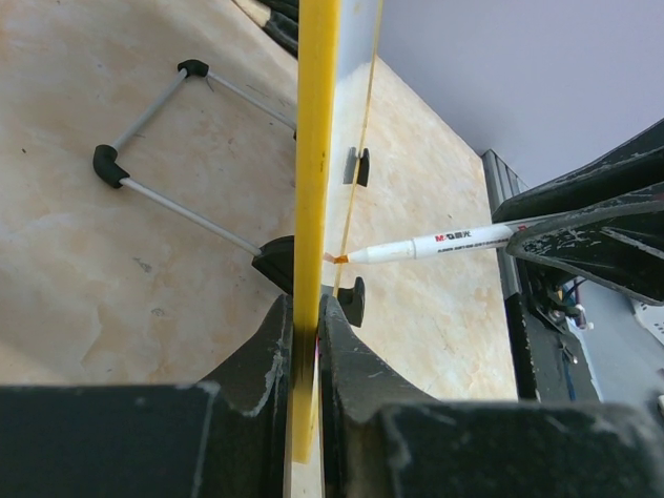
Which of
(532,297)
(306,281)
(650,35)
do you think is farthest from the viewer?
(650,35)

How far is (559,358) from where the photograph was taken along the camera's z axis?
19.42 inches

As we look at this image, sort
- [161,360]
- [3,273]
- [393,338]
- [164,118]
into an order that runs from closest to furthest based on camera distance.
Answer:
[3,273], [161,360], [164,118], [393,338]

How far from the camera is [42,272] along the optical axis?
0.183 meters

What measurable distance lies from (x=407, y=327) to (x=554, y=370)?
221 millimetres

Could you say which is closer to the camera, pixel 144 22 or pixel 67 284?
pixel 67 284

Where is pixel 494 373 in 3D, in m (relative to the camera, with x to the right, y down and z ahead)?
(0.136, 0.105, 0.390)

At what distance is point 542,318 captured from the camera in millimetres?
516

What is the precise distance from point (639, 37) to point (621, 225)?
27.63 inches

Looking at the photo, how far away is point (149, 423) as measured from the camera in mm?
32

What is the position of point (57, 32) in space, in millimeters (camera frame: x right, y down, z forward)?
(-169, -133, 267)

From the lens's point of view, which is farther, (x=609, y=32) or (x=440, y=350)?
(x=609, y=32)

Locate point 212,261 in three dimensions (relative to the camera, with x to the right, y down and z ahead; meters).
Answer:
(-0.067, 0.007, 0.251)

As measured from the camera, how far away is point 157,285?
0.715 ft

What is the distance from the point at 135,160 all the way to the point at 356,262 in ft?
0.477

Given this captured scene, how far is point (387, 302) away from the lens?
13.46 inches

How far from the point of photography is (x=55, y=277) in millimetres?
186

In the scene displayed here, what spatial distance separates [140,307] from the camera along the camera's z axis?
0.205 m

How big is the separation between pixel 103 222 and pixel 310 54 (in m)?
0.181

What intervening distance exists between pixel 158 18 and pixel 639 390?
2.327 ft

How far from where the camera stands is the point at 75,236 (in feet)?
0.663

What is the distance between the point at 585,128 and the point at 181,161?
76.3 cm

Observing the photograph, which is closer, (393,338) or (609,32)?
(393,338)
